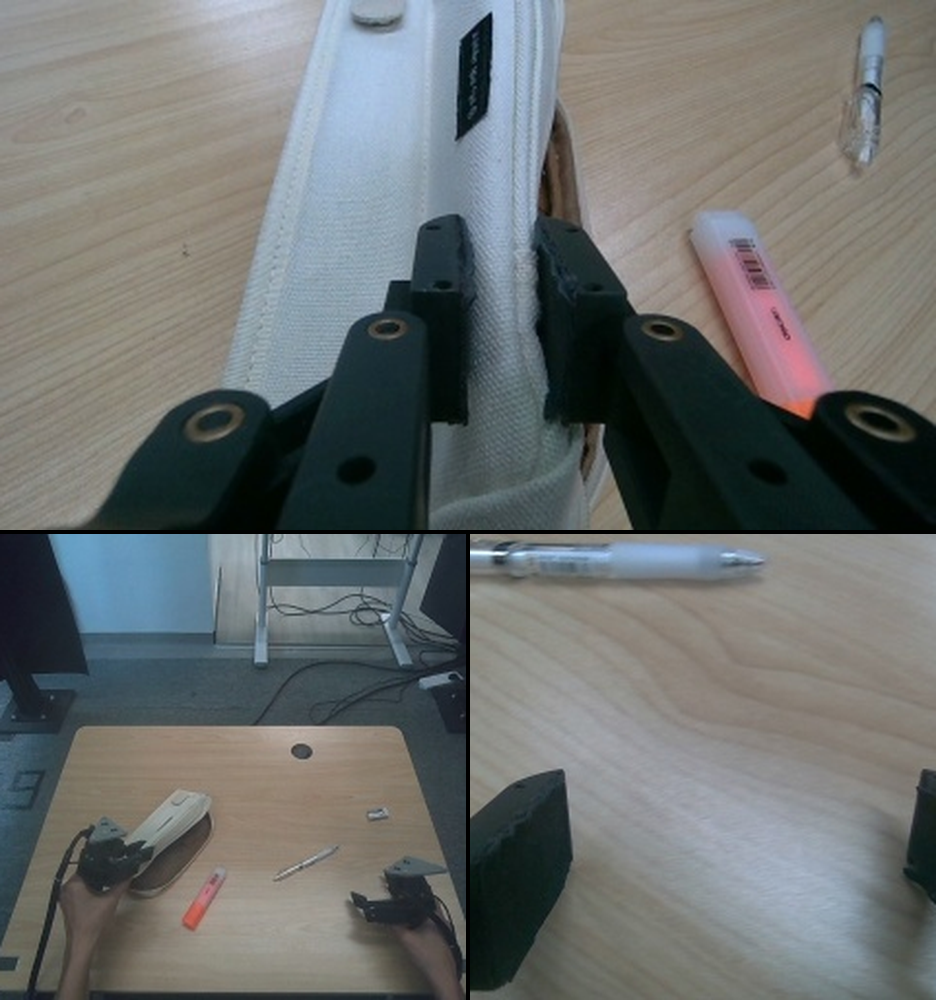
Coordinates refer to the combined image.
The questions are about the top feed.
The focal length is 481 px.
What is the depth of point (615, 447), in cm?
8.2
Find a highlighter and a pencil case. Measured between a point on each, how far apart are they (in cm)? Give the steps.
Highlighter: pixel (762, 321), depth ≈ 17.4 cm
Pencil case: pixel (364, 188), depth ≈ 19.4 cm
Difference across the image ≈ 15.8 cm
Depth difference = 19.4 − 17.4 = 2.0 cm
Straight-line distance = √(difference across the image² + depth difference²) = √(15.8² + 2.0²) = 15.9 cm
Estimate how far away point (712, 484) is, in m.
0.049
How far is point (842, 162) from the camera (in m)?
0.245
